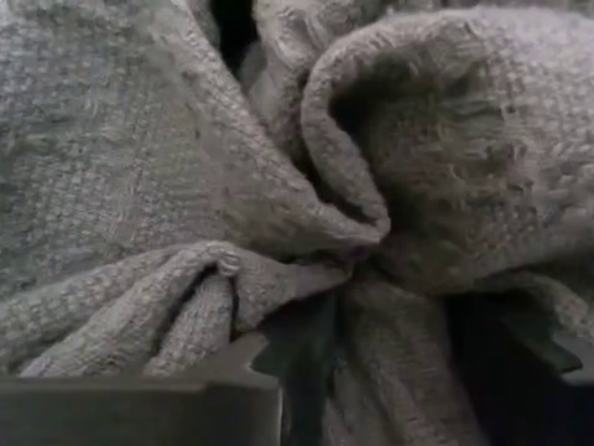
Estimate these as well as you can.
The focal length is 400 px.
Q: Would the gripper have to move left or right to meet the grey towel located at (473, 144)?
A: right
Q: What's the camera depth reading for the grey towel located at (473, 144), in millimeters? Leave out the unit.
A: 71
